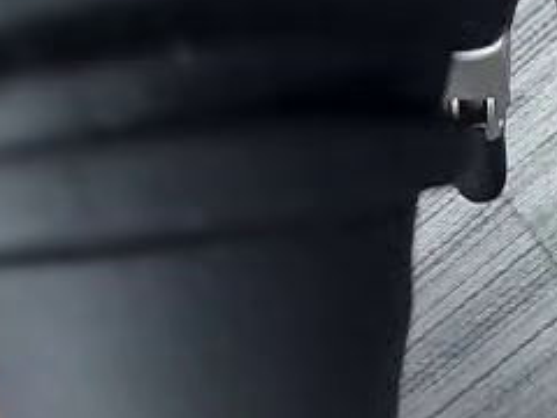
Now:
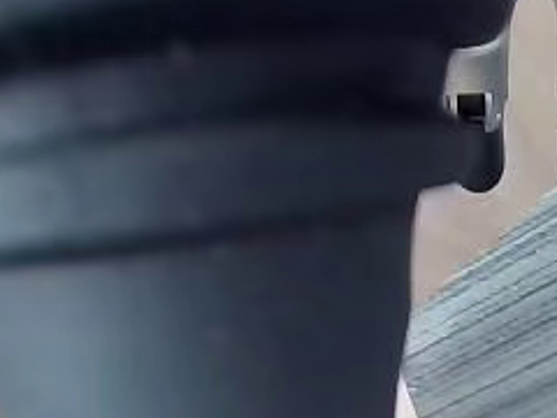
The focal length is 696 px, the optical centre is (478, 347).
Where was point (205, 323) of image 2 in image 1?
on the gripper
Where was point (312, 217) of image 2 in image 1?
on the gripper
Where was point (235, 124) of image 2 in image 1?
on the gripper
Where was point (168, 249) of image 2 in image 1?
on the gripper
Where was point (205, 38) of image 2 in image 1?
on the gripper
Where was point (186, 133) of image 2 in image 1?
on the gripper
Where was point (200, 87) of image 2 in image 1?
on the gripper
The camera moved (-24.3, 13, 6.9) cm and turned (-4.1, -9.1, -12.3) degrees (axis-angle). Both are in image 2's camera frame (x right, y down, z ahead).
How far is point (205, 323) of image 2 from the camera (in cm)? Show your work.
Same point in image 1: it moves with the camera, so can't triangulate
Depth by eye ≈ 4.6 cm
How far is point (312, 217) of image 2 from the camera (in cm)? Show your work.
Same point in image 1: it moves with the camera, so can't triangulate
Depth by eye ≈ 4.7 cm
